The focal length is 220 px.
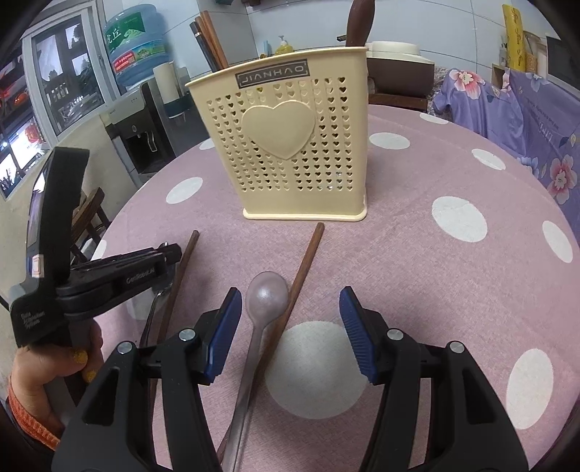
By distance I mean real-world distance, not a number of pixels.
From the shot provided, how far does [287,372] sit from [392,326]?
7.9 cm

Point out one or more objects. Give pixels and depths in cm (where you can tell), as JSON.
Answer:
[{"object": "purple floral cloth", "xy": [525, 116]}, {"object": "dark handle", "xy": [358, 21]}, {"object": "clear plastic spoon", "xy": [266, 296]}, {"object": "cream perforated utensil holder", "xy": [286, 153], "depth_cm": 17.3}]

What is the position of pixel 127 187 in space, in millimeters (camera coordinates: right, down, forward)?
(-831, -240, 900)

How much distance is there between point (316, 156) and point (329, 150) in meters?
0.012

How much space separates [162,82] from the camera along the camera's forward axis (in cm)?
58.5

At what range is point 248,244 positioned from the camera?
0.218 meters

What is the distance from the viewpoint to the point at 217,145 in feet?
0.593

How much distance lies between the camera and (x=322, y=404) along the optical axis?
109mm

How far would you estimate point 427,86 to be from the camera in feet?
1.614

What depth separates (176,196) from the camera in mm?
322

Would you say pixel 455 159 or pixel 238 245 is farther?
pixel 455 159

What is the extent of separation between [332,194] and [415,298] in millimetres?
114

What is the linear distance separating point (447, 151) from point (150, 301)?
17.79 inches

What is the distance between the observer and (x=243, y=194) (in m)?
0.222

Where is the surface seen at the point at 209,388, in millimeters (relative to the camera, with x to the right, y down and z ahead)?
(-58, 111, 125)

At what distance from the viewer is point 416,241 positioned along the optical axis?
0.179 metres

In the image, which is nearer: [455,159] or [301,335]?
[301,335]

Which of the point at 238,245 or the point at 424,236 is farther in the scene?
the point at 238,245
